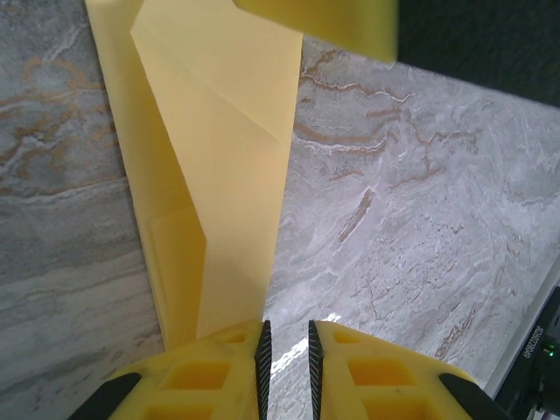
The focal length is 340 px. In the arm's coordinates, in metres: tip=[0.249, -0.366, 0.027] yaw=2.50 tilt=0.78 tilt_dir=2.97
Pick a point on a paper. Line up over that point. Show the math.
Paper: at (219, 174)
Going straight down, the gripper lands at: (260, 323)
Offset right in the image: about -0.014 m
Offset up in the image: about 0.044 m
Image right, in the arm's axes = (cos(yaw), sin(yaw)) = (cos(2.50), sin(2.50)) = (-0.801, 0.598)
Image up, in the arm's axes = (-sin(yaw), cos(yaw)) = (-0.598, -0.801)
Move = offset right * image right + offset up * image up = -0.014 * (-0.801, 0.598) + 0.044 * (-0.598, -0.801) = (-0.015, -0.044) m
Goal = tip + move = (0.249, -0.366) + (-0.015, -0.044) = (0.234, -0.410) m
Distance to move = sqrt((-0.015)^2 + (-0.044)^2) = 0.046 m
Lined up before moving (within 0.02 m)? 0.046 >= 0.02, so no
